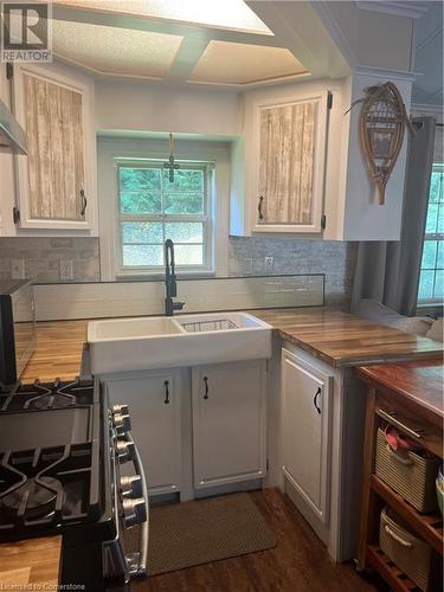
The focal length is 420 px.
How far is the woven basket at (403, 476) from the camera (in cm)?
149.0
